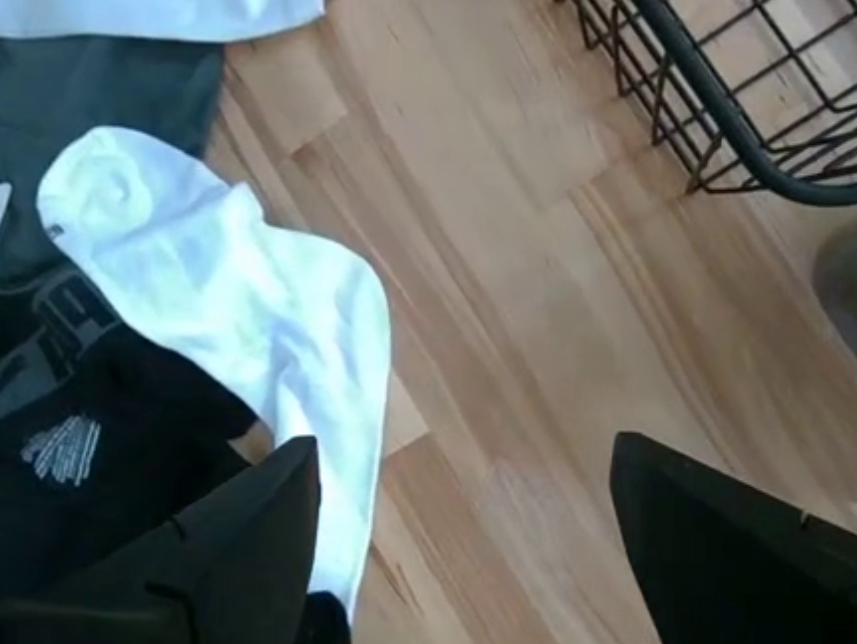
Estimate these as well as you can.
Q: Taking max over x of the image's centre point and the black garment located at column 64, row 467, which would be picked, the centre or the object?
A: The centre.
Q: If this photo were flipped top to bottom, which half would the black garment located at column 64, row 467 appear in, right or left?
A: Left.
